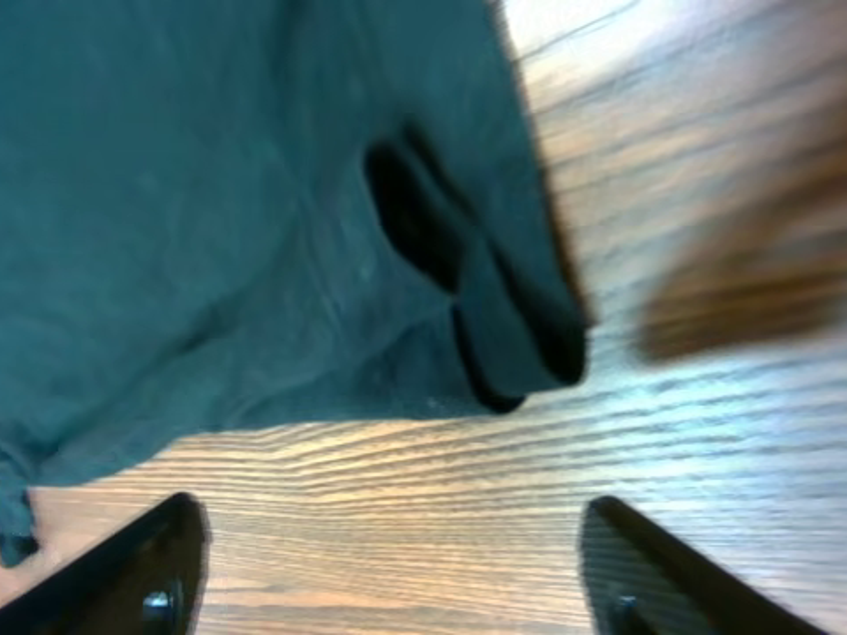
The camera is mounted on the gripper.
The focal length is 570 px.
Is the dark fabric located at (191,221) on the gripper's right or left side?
left
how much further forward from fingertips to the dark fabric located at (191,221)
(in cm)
6.3
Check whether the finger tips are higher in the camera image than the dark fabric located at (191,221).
no
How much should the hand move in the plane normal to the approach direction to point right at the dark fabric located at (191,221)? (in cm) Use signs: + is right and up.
[-4.9, 3.4]
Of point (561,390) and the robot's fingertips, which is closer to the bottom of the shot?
the robot's fingertips
